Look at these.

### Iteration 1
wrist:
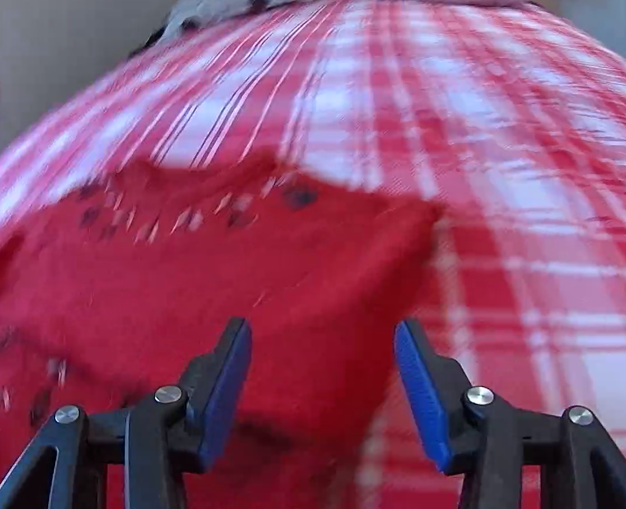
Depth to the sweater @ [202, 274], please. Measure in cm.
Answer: 22.0 centimeters.
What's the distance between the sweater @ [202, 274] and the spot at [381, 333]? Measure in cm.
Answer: 11.7 centimeters.
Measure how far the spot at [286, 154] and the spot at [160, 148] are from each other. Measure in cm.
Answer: 16.8 centimeters.
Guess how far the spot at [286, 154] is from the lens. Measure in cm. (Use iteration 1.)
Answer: 32.6 centimeters.
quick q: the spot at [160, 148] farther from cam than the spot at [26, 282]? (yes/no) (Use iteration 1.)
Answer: Yes.

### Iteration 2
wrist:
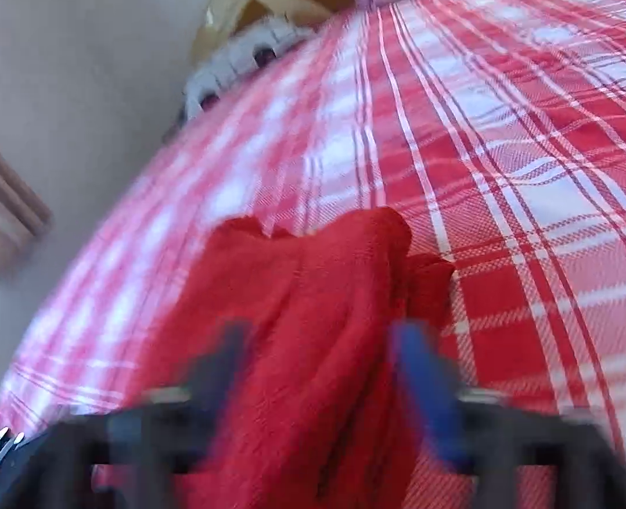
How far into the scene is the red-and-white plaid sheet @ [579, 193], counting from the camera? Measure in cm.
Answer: 18.0 centimeters.
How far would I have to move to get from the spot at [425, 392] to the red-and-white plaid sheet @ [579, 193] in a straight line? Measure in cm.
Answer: 18.7 centimeters.
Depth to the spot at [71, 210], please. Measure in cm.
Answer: 148.2 centimeters.
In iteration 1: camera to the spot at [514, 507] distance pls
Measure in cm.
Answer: 4.3 centimeters.
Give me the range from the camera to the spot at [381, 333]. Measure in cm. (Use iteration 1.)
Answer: 16.9 centimeters.
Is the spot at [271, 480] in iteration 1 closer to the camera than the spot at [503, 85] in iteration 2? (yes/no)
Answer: Yes.
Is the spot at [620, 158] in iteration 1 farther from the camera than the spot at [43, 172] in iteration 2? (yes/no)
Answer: No.
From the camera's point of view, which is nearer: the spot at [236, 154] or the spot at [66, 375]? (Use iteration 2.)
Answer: The spot at [66, 375].
